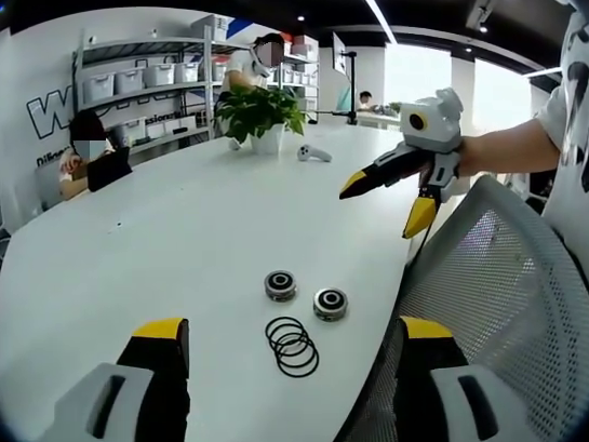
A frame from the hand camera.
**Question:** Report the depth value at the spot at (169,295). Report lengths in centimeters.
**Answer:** I'd say 28.5 centimeters.

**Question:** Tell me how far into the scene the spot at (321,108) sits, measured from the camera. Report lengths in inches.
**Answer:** 198.6 inches, roughly.

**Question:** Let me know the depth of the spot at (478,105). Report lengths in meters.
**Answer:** 3.310 meters from the camera.

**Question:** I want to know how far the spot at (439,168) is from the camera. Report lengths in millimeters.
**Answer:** It's about 228 millimeters away.

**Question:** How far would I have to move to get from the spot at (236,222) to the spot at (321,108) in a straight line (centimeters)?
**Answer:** Close to 538.5 centimeters.

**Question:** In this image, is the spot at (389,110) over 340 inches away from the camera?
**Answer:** no

